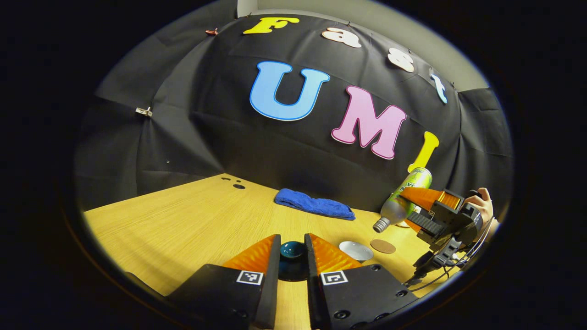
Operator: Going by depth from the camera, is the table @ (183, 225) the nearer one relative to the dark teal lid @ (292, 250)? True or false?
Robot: False
